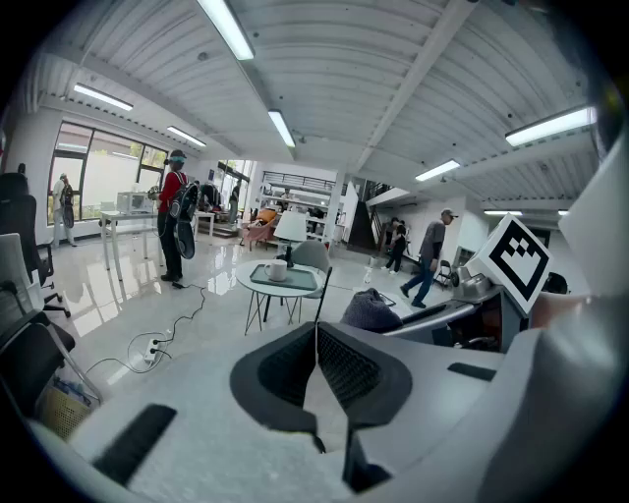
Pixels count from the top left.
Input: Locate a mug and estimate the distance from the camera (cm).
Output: (277, 270), 69 centimeters
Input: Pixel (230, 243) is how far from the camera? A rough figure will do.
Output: 354 centimeters
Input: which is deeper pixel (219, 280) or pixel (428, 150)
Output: Pixel (428, 150)
